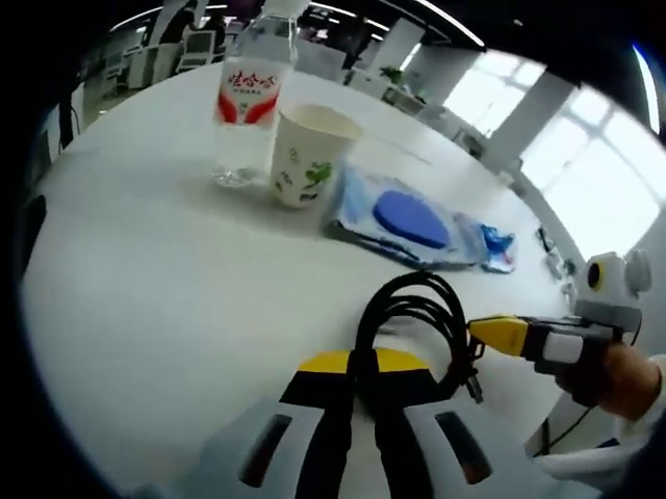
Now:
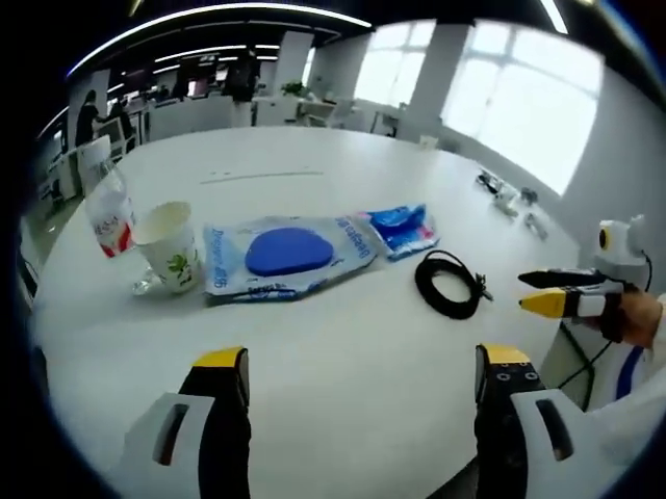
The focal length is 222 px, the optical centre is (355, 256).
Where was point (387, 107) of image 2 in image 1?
[472, 128]
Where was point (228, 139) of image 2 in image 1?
[336, 91]
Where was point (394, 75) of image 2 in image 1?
[489, 101]
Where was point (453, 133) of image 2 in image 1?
[523, 178]
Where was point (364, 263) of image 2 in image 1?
[471, 262]
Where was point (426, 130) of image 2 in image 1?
[504, 166]
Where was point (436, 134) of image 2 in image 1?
[513, 175]
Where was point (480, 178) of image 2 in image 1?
[539, 231]
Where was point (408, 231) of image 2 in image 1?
[495, 251]
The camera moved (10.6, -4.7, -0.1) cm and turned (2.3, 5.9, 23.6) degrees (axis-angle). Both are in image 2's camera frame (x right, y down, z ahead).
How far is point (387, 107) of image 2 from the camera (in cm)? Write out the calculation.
In image 1: (472, 128)
Lens distortion: too large to triangulate
Depth ≈ 297.8 cm
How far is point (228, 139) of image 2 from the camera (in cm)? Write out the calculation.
In image 1: (336, 91)
Lens distortion: too large to triangulate
Depth ≈ 60.5 cm
